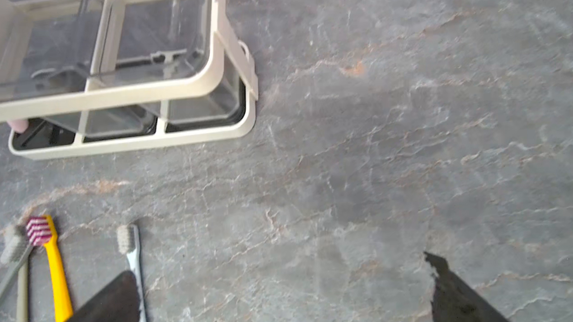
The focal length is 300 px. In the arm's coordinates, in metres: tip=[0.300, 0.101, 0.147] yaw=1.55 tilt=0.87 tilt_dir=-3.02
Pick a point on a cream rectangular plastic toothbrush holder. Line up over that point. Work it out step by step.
Cream rectangular plastic toothbrush holder: pixel (110, 91)
Going straight down, the gripper lands at: (316, 271)
Gap right in the picture ~ -0.111 m
Gap up in the picture ~ 0.093 m
Picture right, in the arm's axes = (cos(yaw), sin(yaw)) = (cos(1.55), sin(1.55)) = (0.021, 1.000)
Picture up, in the arm's axes = (-sin(yaw), cos(yaw)) = (-1.000, 0.021)
Move = gap right * picture right + gap up * picture up = -0.111 * (0.021, 1.000) + 0.093 * (-1.000, 0.021) = (-0.095, -0.109) m
Target = tip + move = (0.300, 0.101) + (-0.095, -0.109) = (0.205, -0.008) m
Distance to move = sqrt((-0.095)**2 + (-0.109)**2) = 0.145 m
Lined up already (within 0.02 m)? 0.145 >= 0.02, so no
